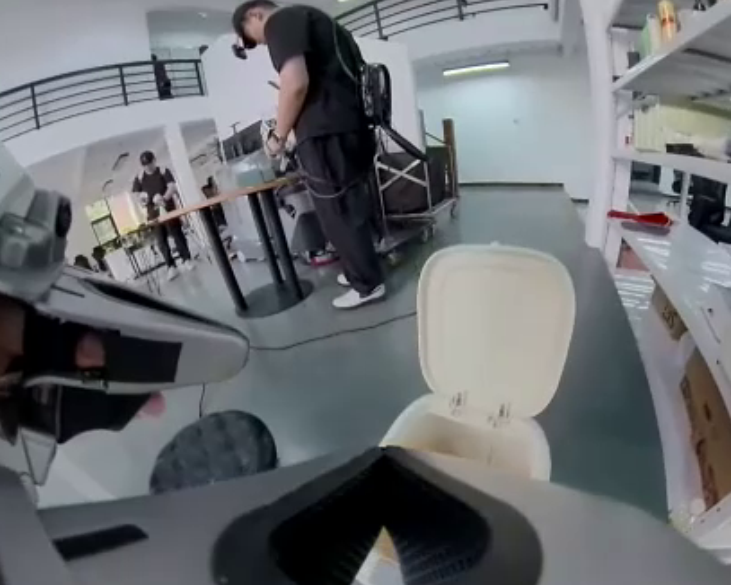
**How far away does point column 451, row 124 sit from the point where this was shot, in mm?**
roughly 3739 mm

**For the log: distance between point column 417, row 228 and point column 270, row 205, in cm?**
roughly 118.0 cm

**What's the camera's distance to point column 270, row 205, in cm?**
roughly 148.9 cm

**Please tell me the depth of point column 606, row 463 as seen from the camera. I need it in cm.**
roughly 48.9 cm

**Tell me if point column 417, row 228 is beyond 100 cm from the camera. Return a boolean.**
true

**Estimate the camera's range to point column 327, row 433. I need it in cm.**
roughly 81.2 cm

